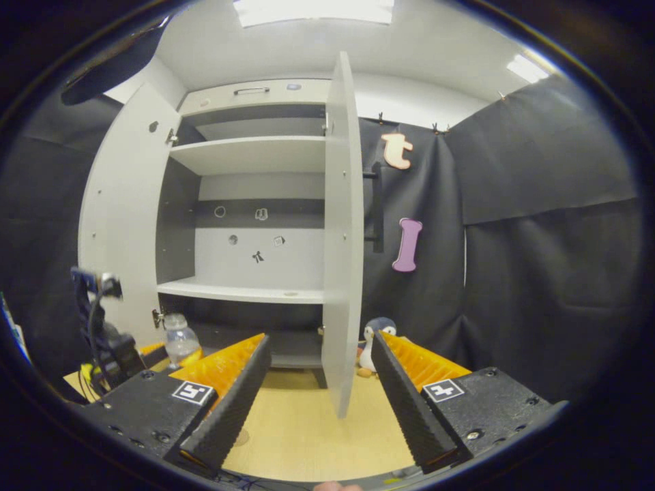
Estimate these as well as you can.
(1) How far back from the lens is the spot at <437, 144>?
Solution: Close to 1076 mm.
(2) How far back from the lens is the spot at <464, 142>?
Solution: Close to 932 mm.
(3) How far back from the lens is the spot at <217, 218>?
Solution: Close to 749 mm.
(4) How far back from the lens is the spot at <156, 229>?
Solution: Close to 463 mm.
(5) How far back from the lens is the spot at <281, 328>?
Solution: Close to 799 mm.
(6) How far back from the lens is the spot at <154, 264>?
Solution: Close to 454 mm.
